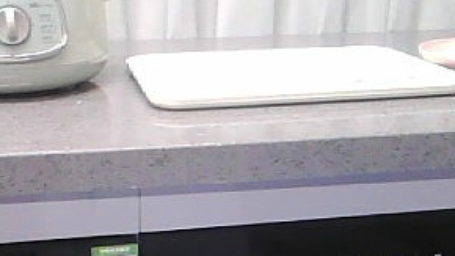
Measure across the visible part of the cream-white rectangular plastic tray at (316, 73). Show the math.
True size ≈ 38.2 cm
Edge pixels: (136, 82), (447, 68)
Apparent size = √((447 - 136)² + (82 - 68)²) = 311 px
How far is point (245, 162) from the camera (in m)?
0.73
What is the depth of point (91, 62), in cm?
89.7
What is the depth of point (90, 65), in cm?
89.7
